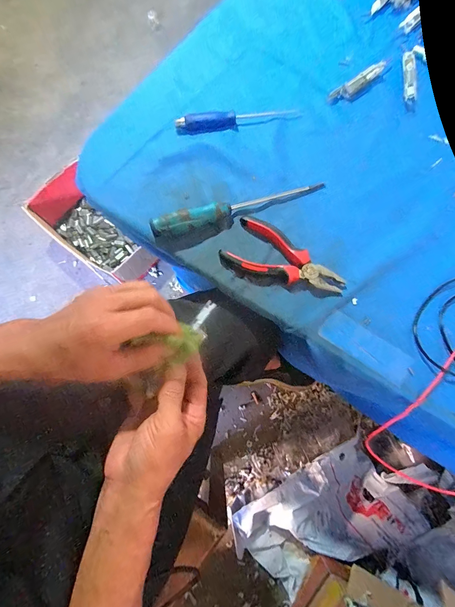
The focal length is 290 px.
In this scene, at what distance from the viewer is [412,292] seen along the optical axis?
0.380m

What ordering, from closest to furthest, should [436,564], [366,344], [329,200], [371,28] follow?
[366,344], [329,200], [371,28], [436,564]

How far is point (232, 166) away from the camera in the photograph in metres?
0.424

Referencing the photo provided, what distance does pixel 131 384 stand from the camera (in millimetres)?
300

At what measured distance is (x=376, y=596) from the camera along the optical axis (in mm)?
631

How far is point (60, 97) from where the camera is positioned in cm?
123.8

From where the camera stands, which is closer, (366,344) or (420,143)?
(366,344)

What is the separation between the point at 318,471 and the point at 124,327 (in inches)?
31.83

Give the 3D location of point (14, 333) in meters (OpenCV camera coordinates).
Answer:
(-0.193, 0.027, 0.263)

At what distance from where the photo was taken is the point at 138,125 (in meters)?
0.434

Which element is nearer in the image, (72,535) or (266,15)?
(72,535)

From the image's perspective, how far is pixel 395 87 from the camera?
473 millimetres

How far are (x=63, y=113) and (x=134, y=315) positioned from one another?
139.9 centimetres

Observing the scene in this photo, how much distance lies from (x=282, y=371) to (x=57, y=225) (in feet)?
3.097

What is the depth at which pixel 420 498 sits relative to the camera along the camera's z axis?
0.799m

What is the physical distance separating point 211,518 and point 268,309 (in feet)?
1.300

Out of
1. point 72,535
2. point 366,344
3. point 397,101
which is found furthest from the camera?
point 397,101

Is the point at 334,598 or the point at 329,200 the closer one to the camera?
the point at 329,200

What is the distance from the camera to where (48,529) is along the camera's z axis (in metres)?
0.262

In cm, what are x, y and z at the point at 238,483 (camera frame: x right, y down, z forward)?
(3.4, 54.3, 87.6)

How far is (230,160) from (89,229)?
0.801 metres

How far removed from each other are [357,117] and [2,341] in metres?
0.561

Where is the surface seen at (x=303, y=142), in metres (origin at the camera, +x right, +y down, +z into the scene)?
(0.116, -0.245, 0.440)
